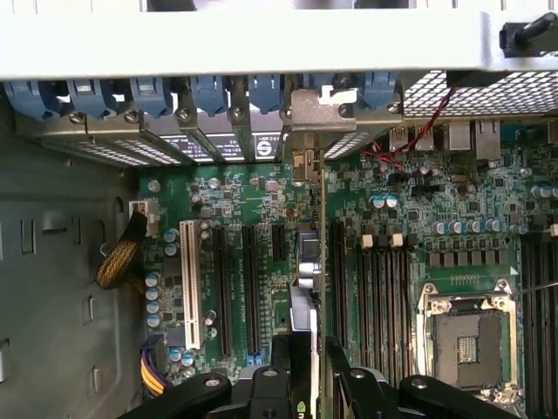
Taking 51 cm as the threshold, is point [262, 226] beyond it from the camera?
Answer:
No.
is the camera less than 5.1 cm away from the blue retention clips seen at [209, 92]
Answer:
No.
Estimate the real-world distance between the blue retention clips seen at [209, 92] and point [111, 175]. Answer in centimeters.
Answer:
Just about 12.6 cm.
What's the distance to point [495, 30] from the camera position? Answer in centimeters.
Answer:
Somewhere near 9.6 cm.
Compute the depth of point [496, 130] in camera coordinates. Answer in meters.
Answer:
Its depth is about 0.220 m.
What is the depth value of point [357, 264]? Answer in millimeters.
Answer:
The camera is 247 mm from point [357, 264].
